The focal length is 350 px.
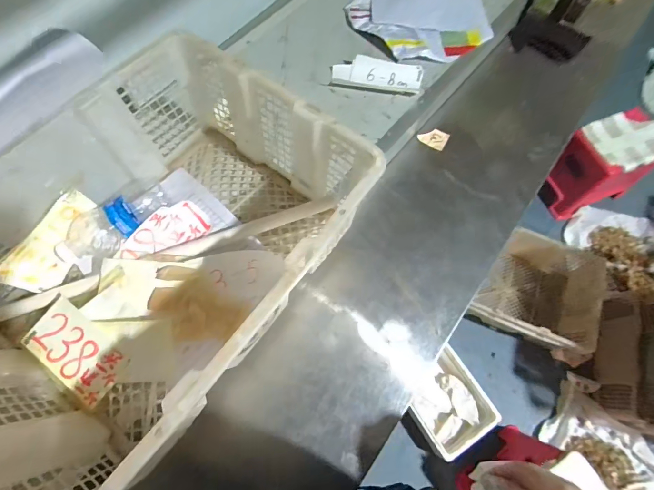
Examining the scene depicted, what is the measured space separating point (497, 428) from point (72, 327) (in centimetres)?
120.3

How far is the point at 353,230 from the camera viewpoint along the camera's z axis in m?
0.619

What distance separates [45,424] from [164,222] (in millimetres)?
263

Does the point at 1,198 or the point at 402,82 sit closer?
the point at 1,198

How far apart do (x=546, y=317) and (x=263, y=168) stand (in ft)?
3.747

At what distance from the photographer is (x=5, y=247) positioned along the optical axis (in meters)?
0.440

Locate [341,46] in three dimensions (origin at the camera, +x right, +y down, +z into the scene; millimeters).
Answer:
(27, -382, 672)

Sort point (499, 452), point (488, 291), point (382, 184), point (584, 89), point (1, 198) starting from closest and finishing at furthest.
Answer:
point (1, 198)
point (382, 184)
point (584, 89)
point (499, 452)
point (488, 291)

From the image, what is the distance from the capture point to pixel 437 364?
1199 mm

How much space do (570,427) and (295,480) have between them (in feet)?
3.787

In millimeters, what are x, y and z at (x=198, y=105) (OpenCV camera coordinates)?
(-199, -216, 542)

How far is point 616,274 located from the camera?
1.368m

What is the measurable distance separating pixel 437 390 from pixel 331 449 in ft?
2.613

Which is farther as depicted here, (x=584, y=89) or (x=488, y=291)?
(x=488, y=291)

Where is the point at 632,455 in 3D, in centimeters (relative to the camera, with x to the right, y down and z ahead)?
(99.7, 68.6, 114.0)

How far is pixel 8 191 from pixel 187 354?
28.9 centimetres

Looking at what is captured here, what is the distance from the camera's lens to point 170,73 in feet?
1.582

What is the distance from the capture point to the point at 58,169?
44.0cm

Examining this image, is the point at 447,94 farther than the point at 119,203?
Yes

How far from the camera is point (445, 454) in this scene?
3.384ft

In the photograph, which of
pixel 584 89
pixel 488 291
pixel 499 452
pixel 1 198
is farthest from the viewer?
pixel 488 291

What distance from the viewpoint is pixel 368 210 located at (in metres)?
0.623

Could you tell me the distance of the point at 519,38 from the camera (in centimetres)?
74.3
